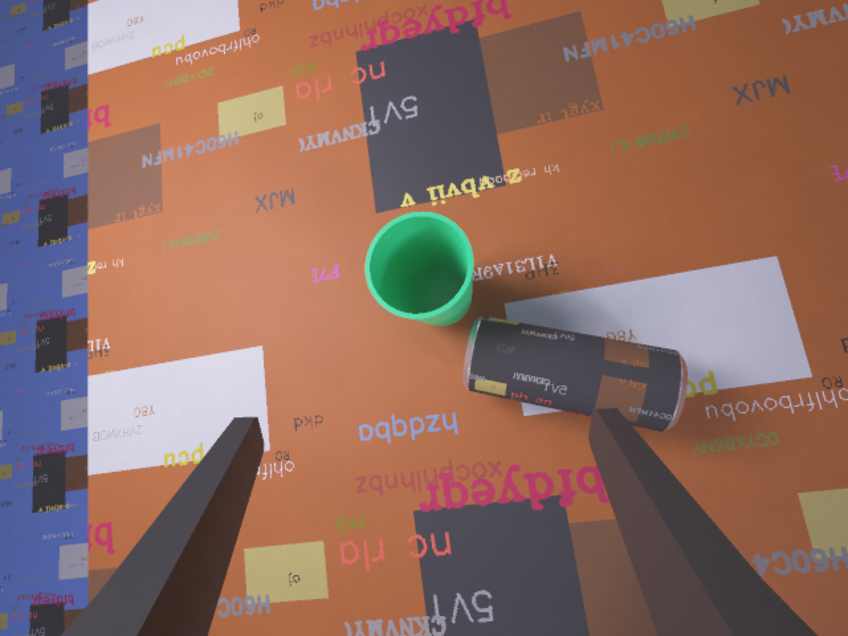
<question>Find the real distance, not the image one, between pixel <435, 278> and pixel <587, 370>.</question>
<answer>roughly 137 millimeters</answer>
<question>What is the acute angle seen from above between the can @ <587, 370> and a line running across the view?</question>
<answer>roughly 12°</answer>
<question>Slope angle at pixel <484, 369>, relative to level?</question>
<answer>roughly 25°</answer>
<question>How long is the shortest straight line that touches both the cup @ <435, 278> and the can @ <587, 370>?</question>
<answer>roughly 11 millimeters</answer>
